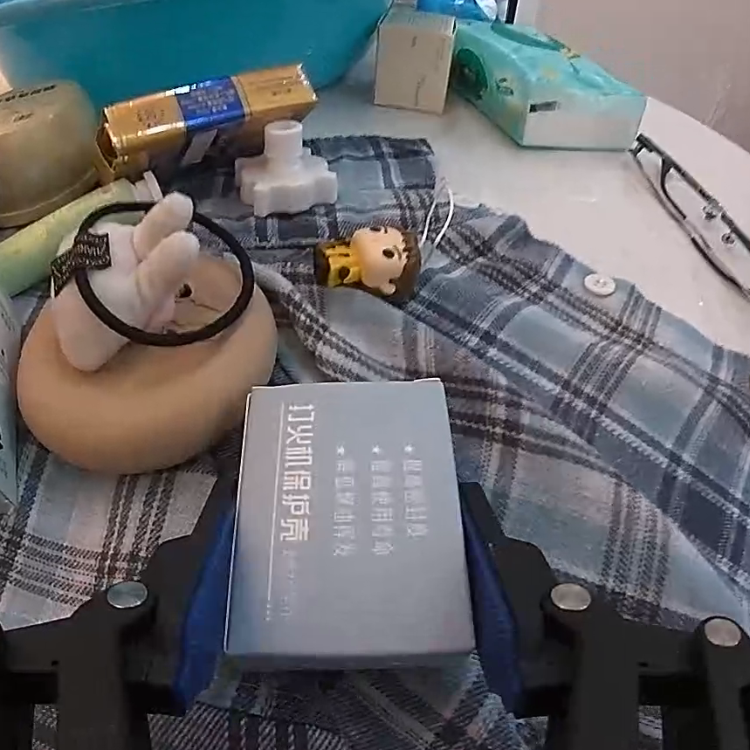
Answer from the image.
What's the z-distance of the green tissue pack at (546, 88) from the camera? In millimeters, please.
Depth: 238 mm.
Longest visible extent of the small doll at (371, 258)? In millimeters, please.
It comes to about 35 mm.
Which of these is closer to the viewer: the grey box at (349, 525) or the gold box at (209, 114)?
That would be the grey box.
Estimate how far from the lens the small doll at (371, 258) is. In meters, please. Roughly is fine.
The small doll at (371, 258) sits about 0.17 m away.
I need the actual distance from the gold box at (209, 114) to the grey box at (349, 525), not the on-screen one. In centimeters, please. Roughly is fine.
Around 15 cm.
